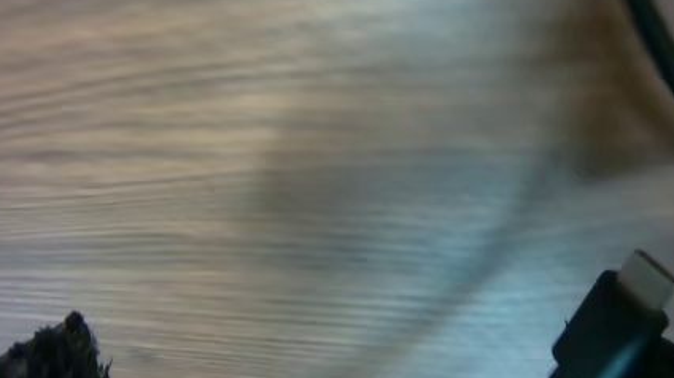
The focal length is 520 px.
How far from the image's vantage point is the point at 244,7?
132mm

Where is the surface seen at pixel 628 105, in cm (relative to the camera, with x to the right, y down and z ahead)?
(6.6, -1.9, 11.1)

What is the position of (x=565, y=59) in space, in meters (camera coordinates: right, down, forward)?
(0.051, -0.029, 0.112)

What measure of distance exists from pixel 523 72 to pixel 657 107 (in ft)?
0.098

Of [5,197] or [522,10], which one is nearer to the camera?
[522,10]

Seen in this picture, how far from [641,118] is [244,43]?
99mm

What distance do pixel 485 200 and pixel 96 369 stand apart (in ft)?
0.307

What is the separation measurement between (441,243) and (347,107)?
0.045 meters

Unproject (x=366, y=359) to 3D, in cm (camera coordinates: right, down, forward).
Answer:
(1.0, 5.4, 16.6)

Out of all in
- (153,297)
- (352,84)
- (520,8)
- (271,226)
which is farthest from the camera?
(153,297)

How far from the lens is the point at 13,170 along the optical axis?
0.607ft

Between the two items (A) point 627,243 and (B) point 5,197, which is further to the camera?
(B) point 5,197

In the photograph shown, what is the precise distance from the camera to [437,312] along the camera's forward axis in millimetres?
150

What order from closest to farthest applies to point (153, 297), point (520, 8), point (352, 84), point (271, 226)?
point (520, 8) → point (352, 84) → point (271, 226) → point (153, 297)

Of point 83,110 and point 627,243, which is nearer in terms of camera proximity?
point 627,243

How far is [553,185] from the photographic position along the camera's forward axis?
0.124m

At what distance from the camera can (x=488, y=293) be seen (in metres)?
0.142

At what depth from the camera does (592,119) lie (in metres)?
0.115

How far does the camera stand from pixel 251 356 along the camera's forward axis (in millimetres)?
183

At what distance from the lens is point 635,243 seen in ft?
0.404

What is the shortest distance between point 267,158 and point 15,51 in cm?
8.9

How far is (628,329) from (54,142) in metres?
0.171

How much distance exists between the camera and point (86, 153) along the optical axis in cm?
17.0
